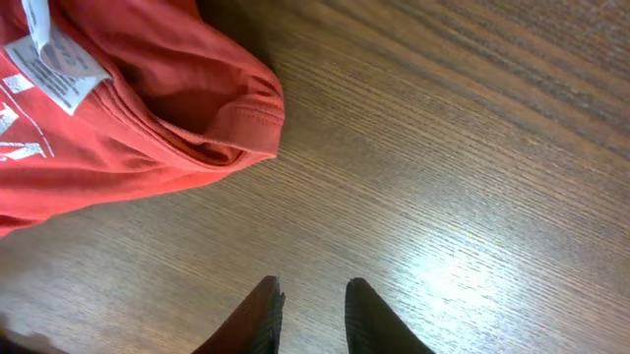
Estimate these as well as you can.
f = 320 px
Could you work out the distance between the point at [388, 232] and the point at [382, 79]? (in centimetres)

8.6 centimeters

Could you work out the distance between the point at [286, 305] and the point at [431, 224]? (in centimetres)

10.8 centimeters

Could you work out the distance between the point at [27, 91] and the point at [614, 226]? (in centimetres)

29.6 centimeters

